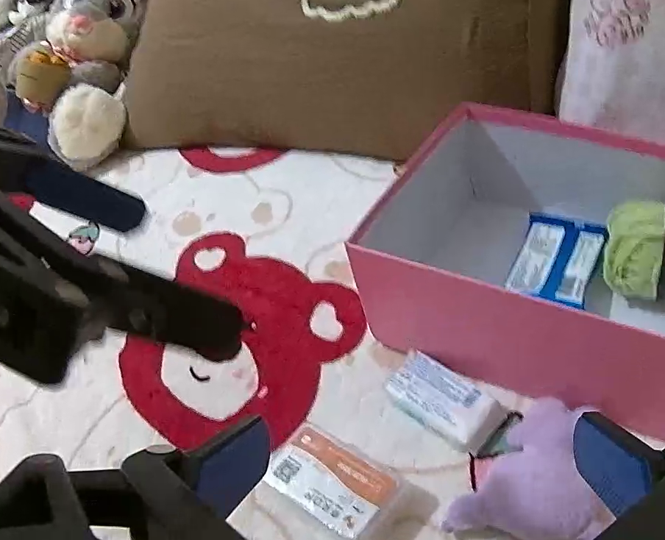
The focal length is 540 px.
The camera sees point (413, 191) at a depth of 42.9 cm.
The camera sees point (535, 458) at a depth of 30.1 cm.
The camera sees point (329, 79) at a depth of 57.6 cm.
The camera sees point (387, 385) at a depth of 39.5 cm.
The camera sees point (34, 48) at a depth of 70.6 cm.
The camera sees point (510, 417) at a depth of 36.2 cm.
